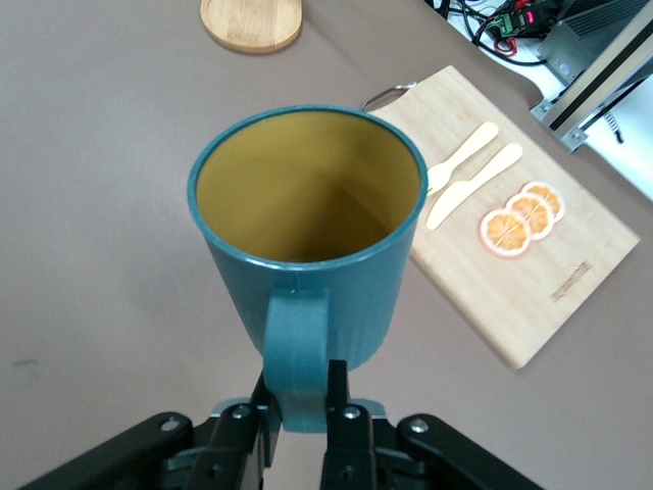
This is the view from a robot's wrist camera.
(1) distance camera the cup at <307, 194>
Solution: about 18.8 centimetres
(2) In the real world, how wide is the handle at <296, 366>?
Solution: about 1.8 centimetres
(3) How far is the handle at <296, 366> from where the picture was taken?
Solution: about 10.9 centimetres
